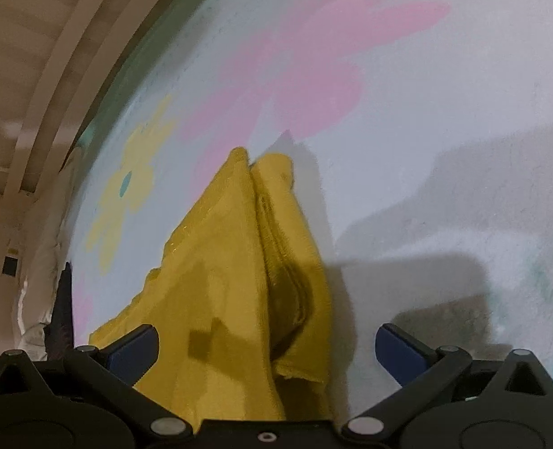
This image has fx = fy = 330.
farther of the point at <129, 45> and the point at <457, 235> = point at <129, 45>
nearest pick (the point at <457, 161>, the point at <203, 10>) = point at <457, 161>
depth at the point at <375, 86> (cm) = 18.6
